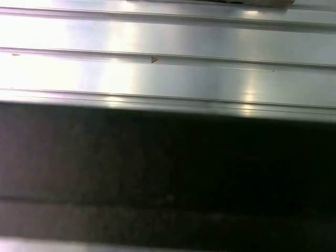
- depth to the ribbed metal table at pixel (168, 69) (millimetres): 201
- point (208, 84) depth (millimetres): 199
- point (260, 77) depth value (millimetres): 199
- point (70, 90) distance from viewpoint (millimetres): 197
